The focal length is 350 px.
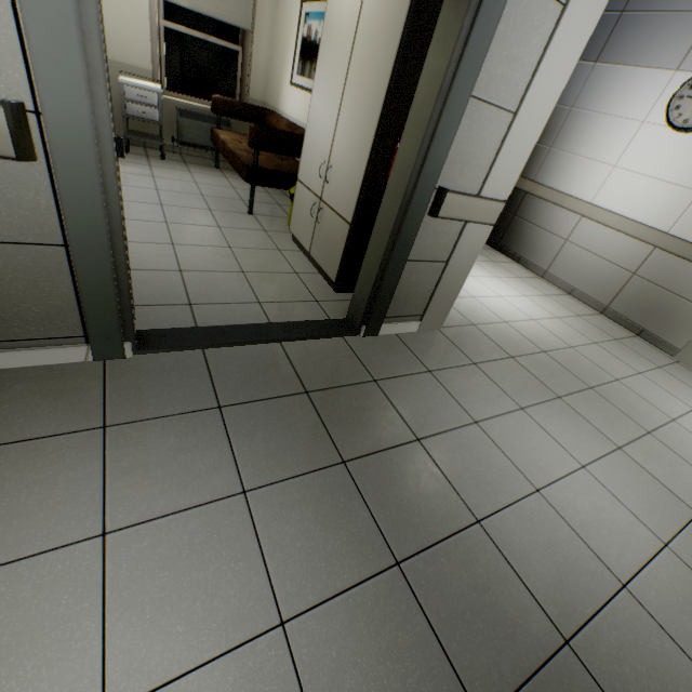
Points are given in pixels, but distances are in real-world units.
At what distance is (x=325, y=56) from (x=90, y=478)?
339 cm

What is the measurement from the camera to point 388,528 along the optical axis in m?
1.54

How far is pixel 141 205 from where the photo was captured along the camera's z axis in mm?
3594

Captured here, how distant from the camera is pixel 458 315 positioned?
350 cm

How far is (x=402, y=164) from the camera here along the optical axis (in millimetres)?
2082

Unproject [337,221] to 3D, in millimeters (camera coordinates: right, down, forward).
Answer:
(-69, -1058, 2932)

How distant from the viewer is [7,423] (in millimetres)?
1466

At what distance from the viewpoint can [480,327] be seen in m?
3.41

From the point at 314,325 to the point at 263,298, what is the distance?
51 centimetres

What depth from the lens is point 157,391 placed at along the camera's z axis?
179 cm

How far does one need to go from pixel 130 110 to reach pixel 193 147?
1051 millimetres

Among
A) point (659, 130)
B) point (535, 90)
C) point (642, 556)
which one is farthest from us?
point (659, 130)

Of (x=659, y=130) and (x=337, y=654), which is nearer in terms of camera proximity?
(x=337, y=654)

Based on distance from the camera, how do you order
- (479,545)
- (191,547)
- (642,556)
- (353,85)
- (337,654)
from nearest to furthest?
1. (337,654)
2. (191,547)
3. (479,545)
4. (642,556)
5. (353,85)

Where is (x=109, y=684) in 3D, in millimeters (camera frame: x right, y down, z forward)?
(-660, 947, 967)

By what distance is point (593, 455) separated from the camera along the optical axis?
2.30 meters

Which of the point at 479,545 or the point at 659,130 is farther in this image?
the point at 659,130

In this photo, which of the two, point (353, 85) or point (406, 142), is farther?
point (353, 85)

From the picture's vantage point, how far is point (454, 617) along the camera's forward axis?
4.34 feet

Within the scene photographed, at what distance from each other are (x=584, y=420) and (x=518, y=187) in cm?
435

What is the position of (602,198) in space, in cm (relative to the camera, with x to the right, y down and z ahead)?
(341, -196, 460)

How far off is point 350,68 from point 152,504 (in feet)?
10.0

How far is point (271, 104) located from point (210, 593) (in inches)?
253
